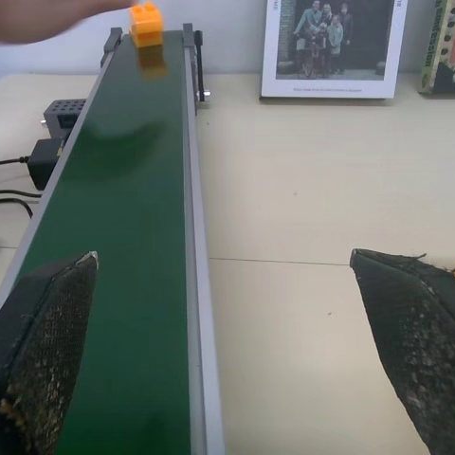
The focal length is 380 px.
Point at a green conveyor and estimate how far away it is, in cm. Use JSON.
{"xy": [124, 237], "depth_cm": 19.7}
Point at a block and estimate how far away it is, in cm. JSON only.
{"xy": [145, 22], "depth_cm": 46.4}
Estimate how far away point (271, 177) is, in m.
0.353
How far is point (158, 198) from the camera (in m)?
0.221
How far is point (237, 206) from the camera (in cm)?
32.1
